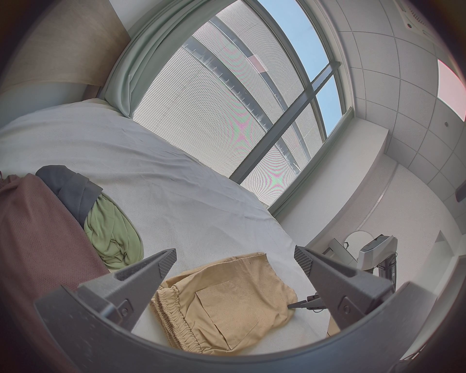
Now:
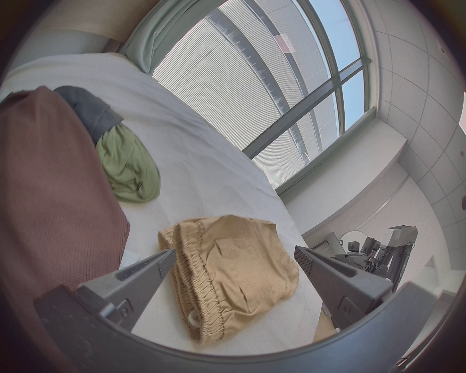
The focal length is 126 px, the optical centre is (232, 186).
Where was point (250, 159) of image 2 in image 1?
[238, 183]
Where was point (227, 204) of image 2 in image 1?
[211, 247]
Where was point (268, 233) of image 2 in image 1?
[257, 266]
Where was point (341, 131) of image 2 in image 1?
[324, 139]
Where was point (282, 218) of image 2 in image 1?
[276, 241]
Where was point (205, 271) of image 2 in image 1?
[185, 322]
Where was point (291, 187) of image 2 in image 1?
[286, 201]
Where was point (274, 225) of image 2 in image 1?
[264, 255]
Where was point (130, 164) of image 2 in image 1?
[114, 239]
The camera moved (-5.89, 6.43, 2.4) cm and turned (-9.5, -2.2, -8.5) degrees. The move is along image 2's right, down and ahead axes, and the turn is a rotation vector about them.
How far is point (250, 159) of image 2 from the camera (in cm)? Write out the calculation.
Match in image 1: (238, 183)
Lens distortion: small
With the camera's turn undone = (238, 183) rotated by (9.5, 2.2, 8.5) degrees = (245, 163)
Parallax in x = 245 - 250 = -5 px, too small to triangulate
Depth by eye: about 146.2 cm
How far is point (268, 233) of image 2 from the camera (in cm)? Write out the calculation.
Match in image 1: (257, 266)
Lens distortion: too large to triangulate
Depth by eye: about 43.6 cm
